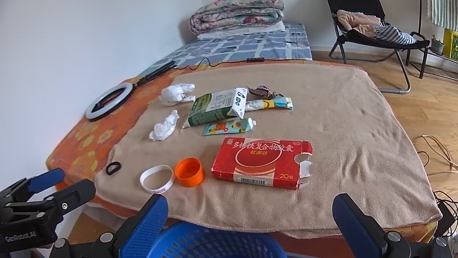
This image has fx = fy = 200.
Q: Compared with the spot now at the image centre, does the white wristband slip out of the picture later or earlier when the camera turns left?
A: later
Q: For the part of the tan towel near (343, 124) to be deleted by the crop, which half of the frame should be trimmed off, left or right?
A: right
